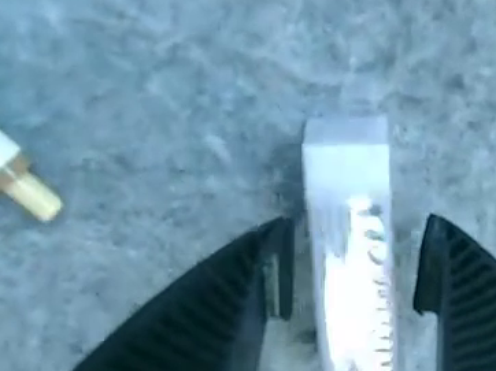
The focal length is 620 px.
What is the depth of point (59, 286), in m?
0.137
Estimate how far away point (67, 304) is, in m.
0.139
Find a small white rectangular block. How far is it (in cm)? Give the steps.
Location: (348, 312)
Opposite edges: (312, 266), (393, 262)
Apparent size = √((393 − 312)² + (266 − 262)²) = 81 px
Real size ≈ 1.5 cm
Distance from the camera = focal length × real size ÷ apparent size = 620 × 1.5 ÷ 81 = 11.5 cm
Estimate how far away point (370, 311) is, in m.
0.121
